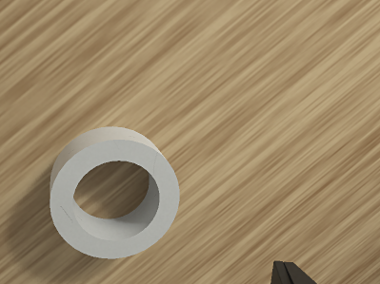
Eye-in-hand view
1. How far is the fingertip position from the roll of tape at <128, 226>? Answer in centimeters.
6.3 cm
